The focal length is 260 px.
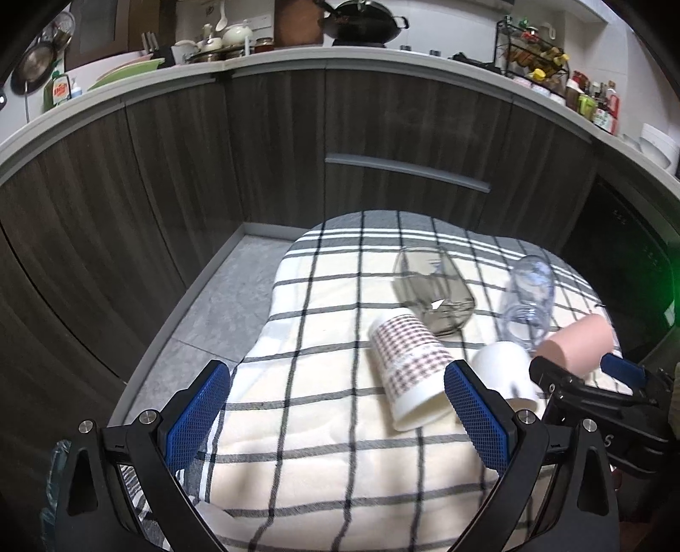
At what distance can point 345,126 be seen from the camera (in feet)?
2.442

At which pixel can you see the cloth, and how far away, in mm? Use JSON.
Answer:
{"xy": [322, 458], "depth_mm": 183}

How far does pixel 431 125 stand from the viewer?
2.207 feet

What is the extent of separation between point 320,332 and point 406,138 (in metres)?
0.739

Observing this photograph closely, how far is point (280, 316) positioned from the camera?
0.946 feet

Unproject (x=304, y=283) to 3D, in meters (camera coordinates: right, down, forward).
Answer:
(-0.041, -0.006, 0.324)

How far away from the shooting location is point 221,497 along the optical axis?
149 mm

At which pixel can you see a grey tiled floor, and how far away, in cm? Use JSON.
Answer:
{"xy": [222, 305], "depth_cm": 91.0}

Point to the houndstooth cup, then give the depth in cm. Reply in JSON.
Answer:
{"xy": [408, 364], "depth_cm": 18.7}

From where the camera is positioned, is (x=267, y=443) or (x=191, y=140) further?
(x=191, y=140)

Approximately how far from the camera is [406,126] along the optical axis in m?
0.698

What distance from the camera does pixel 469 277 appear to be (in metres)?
0.342

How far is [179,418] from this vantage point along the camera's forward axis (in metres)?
0.065

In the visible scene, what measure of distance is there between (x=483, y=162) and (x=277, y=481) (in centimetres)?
95.3

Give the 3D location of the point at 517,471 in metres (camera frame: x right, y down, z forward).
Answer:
(0.047, 0.047, 0.043)

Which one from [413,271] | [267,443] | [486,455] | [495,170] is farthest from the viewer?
[495,170]

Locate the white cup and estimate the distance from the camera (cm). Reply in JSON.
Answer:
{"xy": [506, 373], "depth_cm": 17.5}

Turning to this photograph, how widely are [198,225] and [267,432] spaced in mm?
837

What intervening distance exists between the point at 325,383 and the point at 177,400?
0.173m

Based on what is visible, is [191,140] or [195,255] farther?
[195,255]

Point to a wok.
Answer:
[365, 21]

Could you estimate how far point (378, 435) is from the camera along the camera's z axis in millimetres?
199
